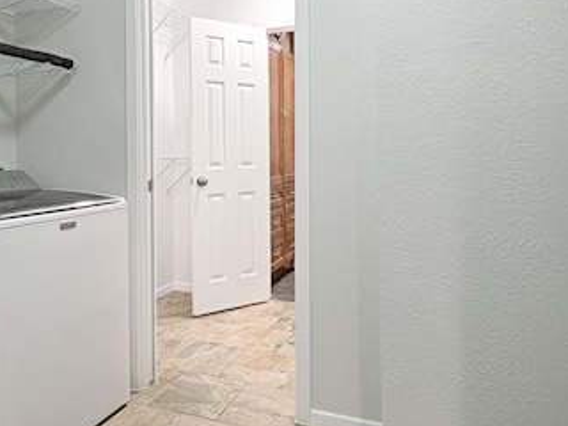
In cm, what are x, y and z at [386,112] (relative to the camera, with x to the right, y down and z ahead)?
(28, -28, 136)

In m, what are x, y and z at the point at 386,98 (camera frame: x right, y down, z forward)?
(0.28, -0.32, 1.36)

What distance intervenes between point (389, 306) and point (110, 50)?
70.1 inches

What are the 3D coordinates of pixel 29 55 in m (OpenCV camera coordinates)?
(-1.14, -0.70, 2.10)

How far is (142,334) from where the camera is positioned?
2.44 meters

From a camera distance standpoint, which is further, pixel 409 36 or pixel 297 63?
pixel 297 63

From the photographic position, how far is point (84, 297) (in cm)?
197

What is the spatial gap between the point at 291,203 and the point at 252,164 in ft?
3.75

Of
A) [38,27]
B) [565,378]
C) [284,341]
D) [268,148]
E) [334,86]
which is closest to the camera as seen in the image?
[565,378]

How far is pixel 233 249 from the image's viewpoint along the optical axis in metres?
3.66

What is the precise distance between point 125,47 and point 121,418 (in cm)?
168

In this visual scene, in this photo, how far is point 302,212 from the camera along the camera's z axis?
207 centimetres

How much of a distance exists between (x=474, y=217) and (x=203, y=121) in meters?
2.49

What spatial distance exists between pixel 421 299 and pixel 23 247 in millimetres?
1303

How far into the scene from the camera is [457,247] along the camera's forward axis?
1.33m

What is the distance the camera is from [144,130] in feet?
7.70

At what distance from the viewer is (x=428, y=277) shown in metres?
1.37

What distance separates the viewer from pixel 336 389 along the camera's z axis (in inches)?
83.2

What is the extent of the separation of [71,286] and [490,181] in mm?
1530

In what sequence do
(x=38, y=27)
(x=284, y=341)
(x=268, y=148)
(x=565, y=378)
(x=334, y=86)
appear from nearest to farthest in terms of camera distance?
(x=565, y=378) → (x=334, y=86) → (x=38, y=27) → (x=284, y=341) → (x=268, y=148)

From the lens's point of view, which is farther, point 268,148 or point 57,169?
point 268,148

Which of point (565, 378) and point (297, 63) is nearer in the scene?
point (565, 378)

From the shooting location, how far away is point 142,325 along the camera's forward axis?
2.44 metres
